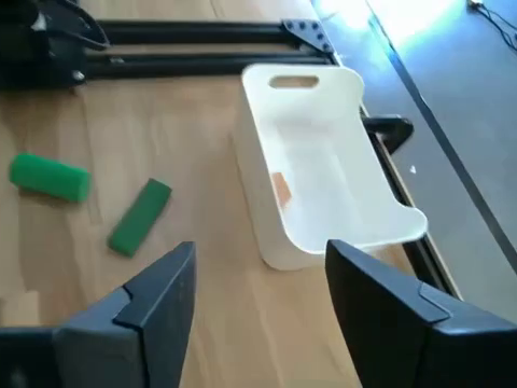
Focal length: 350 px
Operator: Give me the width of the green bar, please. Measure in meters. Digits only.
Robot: 0.028
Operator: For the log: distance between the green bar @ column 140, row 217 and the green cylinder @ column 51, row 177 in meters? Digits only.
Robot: 0.085
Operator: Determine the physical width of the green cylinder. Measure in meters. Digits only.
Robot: 0.032
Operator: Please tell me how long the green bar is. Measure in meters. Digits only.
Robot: 0.077
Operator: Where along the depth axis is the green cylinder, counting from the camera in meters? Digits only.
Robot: 0.306
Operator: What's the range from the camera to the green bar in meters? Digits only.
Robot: 0.321
